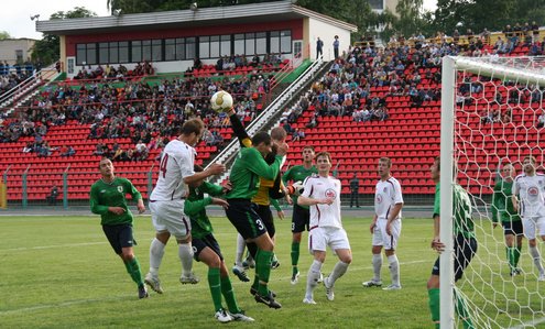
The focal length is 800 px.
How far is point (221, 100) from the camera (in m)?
9.977
